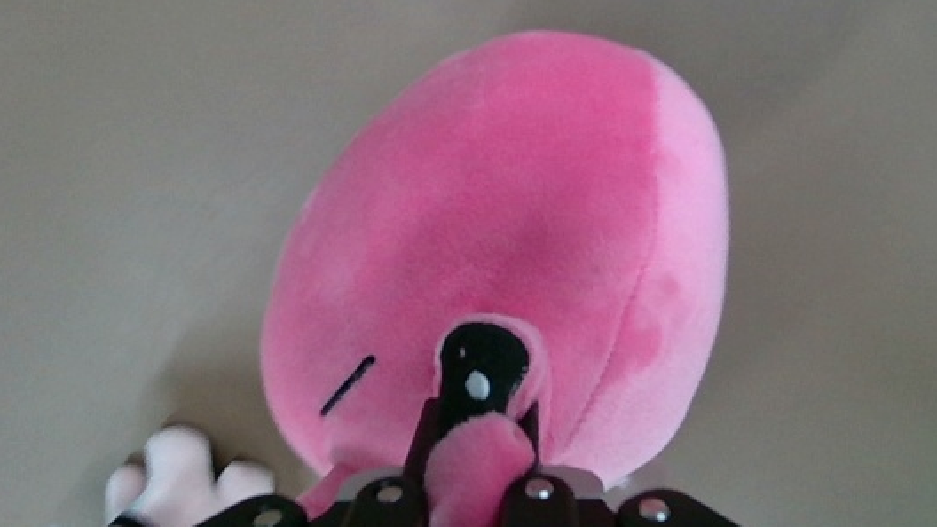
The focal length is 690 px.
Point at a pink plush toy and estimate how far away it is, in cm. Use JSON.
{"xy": [535, 192], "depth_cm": 17.5}
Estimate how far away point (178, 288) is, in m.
0.45
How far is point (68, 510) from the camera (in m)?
0.52
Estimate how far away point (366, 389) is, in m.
0.17
